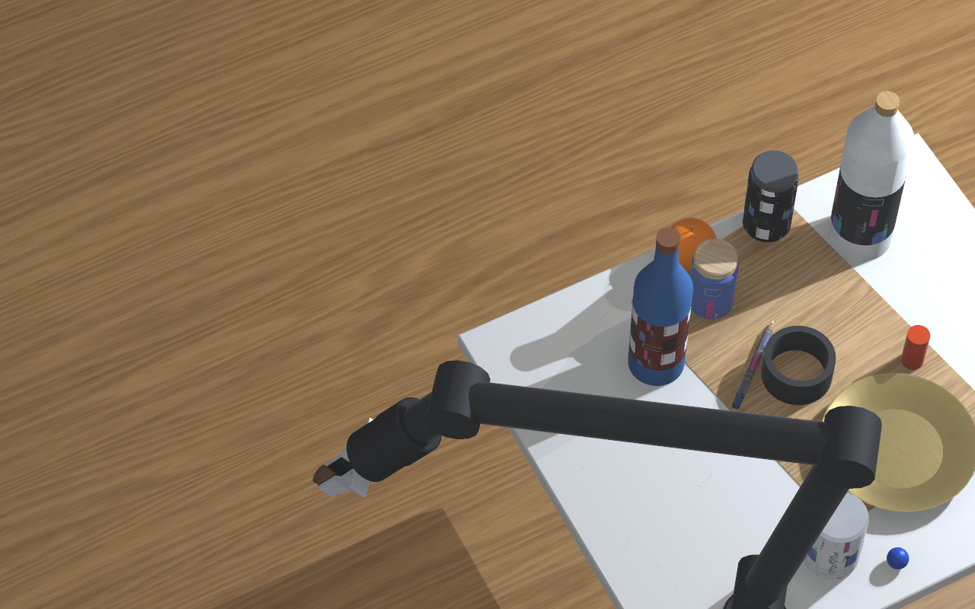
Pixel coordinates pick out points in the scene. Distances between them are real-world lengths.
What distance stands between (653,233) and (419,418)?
5.052 ft

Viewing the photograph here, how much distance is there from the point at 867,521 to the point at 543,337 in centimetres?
53.3

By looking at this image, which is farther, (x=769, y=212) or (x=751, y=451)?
(x=769, y=212)

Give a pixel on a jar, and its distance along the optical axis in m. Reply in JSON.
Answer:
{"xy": [770, 196], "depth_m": 3.570}

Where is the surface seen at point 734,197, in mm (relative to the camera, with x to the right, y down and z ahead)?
(429, -186, 4612)

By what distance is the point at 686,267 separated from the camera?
3610mm

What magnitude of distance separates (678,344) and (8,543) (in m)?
1.33

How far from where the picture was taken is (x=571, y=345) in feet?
11.75

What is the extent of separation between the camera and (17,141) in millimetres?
4680

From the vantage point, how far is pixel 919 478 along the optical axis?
3.47 meters

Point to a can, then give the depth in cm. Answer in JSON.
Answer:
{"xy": [840, 540], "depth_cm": 330.3}

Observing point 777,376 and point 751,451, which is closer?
point 751,451

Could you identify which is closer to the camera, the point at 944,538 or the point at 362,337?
the point at 944,538

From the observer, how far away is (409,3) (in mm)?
4844

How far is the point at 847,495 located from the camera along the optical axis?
3334 millimetres

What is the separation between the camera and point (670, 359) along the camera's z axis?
3.49 m

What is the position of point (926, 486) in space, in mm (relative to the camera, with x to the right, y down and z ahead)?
(572, 236, 3457)

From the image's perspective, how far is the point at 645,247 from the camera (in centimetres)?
455.7

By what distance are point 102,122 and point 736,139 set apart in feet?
3.68
